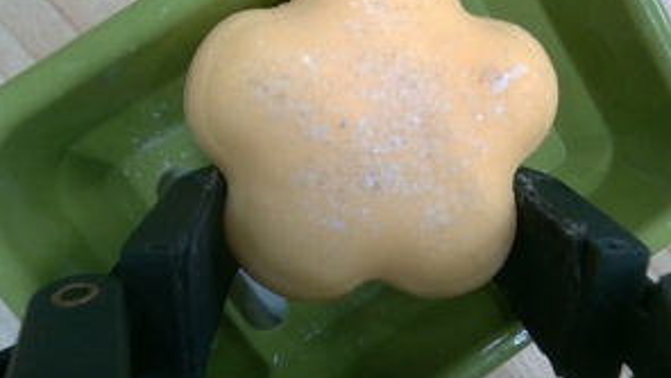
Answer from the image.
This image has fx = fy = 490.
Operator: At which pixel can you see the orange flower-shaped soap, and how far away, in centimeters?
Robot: x=370, y=112, 7.1 cm
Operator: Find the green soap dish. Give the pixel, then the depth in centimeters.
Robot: x=35, y=141, 8.3 cm
